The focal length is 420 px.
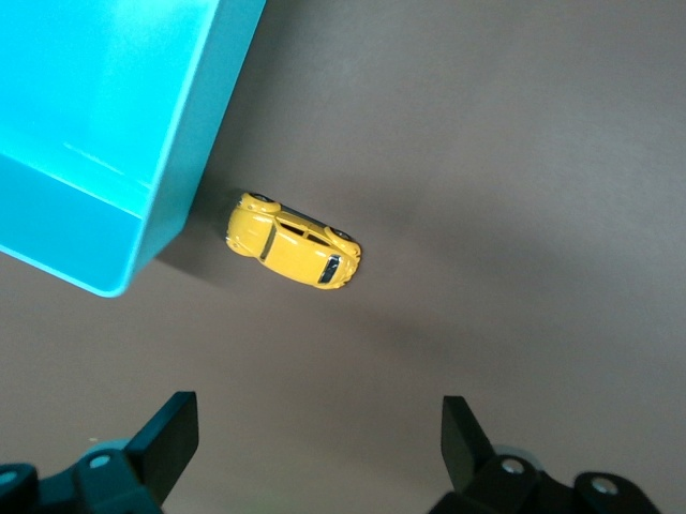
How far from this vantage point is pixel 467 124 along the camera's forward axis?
30.1 centimetres

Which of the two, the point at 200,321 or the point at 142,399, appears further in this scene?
the point at 142,399

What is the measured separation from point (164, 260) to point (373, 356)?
0.652 ft

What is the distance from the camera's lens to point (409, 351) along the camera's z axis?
0.369 metres

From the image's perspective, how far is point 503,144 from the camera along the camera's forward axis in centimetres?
30.5

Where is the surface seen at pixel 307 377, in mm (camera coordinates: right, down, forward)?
(-36, 107, 383)

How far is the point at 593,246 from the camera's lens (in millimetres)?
328

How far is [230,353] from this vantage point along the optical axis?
379 millimetres

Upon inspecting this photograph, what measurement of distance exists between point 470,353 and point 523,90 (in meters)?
0.217

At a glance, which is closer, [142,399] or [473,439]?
[473,439]

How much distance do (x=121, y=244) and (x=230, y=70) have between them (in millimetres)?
143

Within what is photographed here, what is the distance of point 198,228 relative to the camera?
1.115 feet

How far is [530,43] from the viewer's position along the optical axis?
0.282m

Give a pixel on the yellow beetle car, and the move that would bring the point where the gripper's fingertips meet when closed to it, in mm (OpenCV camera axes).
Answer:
(294,242), offset (-28, -76, 141)

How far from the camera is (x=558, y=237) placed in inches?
12.87

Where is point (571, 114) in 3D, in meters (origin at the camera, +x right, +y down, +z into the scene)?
(0.162, -0.106, 0.296)

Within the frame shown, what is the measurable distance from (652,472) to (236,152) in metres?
0.488

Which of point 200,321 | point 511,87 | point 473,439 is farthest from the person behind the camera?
point 200,321
